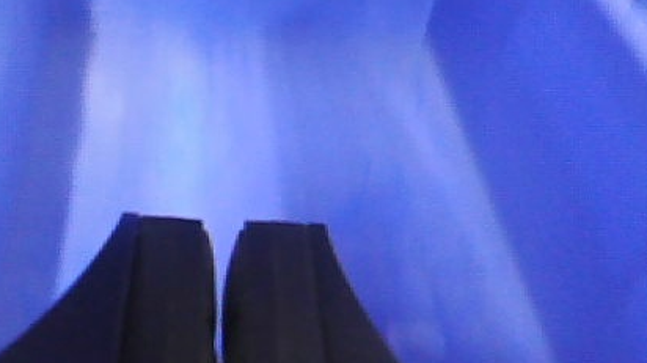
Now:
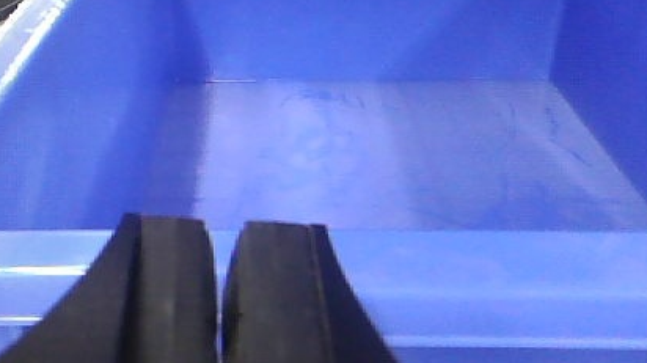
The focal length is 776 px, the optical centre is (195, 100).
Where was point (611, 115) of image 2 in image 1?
[469, 103]
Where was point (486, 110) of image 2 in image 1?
[359, 76]
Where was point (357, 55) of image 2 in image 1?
[242, 8]
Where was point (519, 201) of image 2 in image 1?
[374, 191]
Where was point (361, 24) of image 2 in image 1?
out of view
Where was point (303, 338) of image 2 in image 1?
on the gripper
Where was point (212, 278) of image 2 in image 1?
on the gripper
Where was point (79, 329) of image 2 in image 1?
on the gripper
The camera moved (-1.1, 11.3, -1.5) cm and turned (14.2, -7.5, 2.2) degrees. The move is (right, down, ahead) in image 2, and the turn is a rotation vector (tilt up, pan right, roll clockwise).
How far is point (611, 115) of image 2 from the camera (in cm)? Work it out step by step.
Match in image 1: (469, 103)
Lens distortion: small
With the camera's turn undone = (469, 103) rotated by (-14.2, 7.5, -2.2) degrees = (605, 292)
Parallax in y = 292 − 115 = 177 px
Pixels from centre = 292 − 100 = 192 px
Depth = (focal length × move down − pixels from centre × move ahead) / parallax = (776 × 11.3 − 192 × (-1.5)) / 177 = (8768.8 − (-288)) / 177 = 9056.8 / 177 = 51.2 cm
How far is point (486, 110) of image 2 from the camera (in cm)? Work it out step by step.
Match in image 1: (359, 76)
Lens distortion: small
With the camera's turn undone = (359, 76) rotated by (-14.2, 7.5, -2.2) degrees = (477, 265)
Parallax in y = 265 − 110 = 155 px
Pixels from centre = 265 − 100 = 165 px
Depth = (focal length × move down − pixels from centre × move ahead) / parallax = (776 × 11.3 − 165 × (-1.5)) / 155 = (8768.8 − (-247.5)) / 155 = 9016.3 / 155 = 58.2 cm
